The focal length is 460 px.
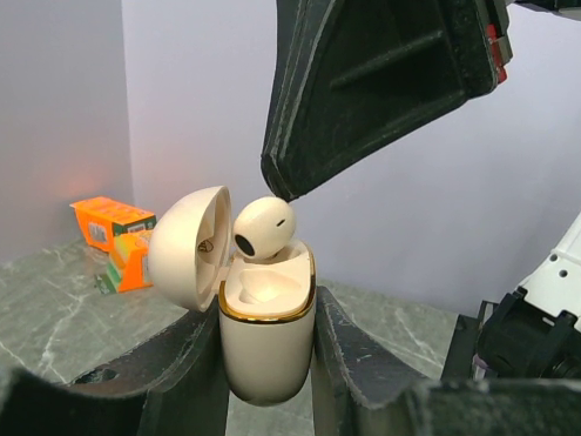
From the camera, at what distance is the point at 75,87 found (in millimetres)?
814

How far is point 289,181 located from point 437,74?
0.072 metres

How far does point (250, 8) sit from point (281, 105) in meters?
0.685

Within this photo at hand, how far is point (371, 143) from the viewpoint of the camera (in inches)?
5.76

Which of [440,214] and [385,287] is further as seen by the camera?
[385,287]

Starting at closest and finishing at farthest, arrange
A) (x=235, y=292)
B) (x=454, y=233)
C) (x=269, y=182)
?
(x=235, y=292)
(x=269, y=182)
(x=454, y=233)

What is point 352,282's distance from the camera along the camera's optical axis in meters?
0.808

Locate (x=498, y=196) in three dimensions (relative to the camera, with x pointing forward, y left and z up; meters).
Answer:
(0.665, -0.302, 0.030)

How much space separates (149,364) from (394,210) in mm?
686

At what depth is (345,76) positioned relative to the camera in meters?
0.142

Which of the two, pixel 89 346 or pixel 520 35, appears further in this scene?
pixel 520 35

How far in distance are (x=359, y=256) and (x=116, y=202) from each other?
467 millimetres

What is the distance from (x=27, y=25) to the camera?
718 millimetres

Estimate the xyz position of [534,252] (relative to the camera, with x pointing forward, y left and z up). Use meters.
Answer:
(0.665, -0.358, -0.050)

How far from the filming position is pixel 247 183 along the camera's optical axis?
846 mm

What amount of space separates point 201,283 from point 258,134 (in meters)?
0.721

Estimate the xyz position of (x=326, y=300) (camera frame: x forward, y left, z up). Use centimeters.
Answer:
(12.5, -1.0, -2.3)

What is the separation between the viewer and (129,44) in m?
0.871

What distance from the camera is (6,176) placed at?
0.742m

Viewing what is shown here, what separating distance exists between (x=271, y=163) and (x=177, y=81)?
78.1 cm

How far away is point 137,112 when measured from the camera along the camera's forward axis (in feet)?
2.986

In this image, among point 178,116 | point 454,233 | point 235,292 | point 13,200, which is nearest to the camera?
point 235,292

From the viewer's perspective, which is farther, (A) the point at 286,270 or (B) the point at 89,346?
(B) the point at 89,346
